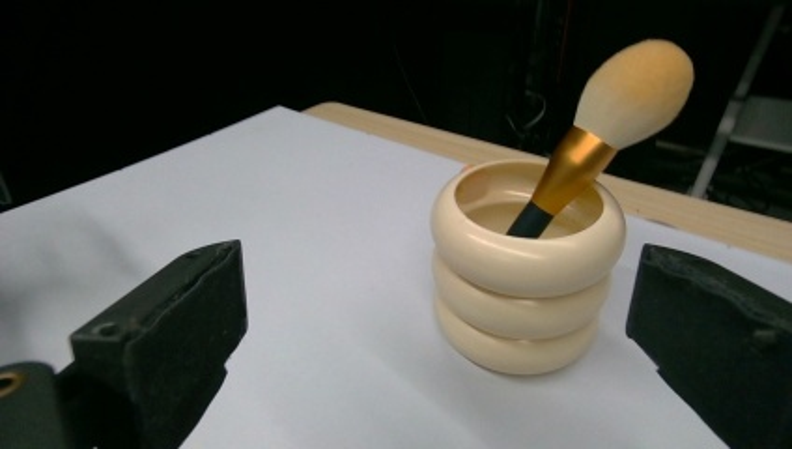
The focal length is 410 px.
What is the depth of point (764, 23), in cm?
112.2
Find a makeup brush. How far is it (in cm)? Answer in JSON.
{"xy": [634, 98], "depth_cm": 18.9}
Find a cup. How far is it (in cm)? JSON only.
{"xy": [520, 287], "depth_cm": 19.3}
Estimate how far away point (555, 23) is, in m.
1.614
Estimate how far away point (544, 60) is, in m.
1.656
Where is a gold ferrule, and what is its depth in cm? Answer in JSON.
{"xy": [581, 156], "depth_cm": 20.9}
